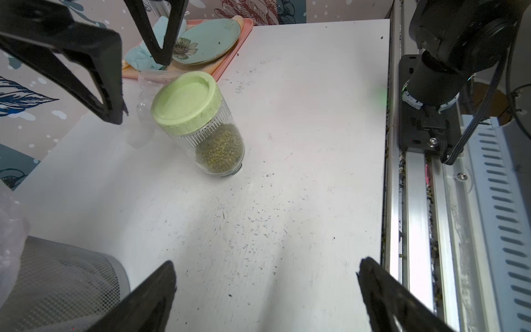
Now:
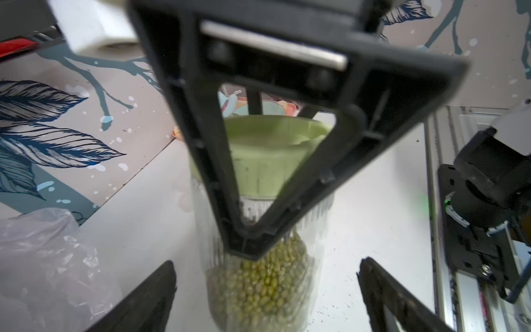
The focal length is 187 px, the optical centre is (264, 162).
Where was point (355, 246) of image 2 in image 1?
[312, 148]
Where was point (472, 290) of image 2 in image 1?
[419, 164]
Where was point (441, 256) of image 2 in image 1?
[393, 142]
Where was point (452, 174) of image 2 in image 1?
[412, 63]
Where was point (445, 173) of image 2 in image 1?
[406, 63]
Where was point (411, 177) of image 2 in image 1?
[372, 75]
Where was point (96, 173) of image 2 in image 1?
[23, 122]
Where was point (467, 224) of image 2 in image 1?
[420, 105]
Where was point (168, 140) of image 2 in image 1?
hidden
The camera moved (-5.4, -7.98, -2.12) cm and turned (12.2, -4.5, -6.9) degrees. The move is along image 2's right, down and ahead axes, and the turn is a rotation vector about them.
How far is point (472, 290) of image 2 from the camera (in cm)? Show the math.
In image 1: (419, 164)
Lens distortion: small, but non-square pixels can throw off triangulation
Depth ≈ 25.2 cm
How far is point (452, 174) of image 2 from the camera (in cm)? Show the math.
In image 1: (412, 63)
Lens distortion: small, but non-square pixels can throw off triangulation
Depth ≈ 35.8 cm
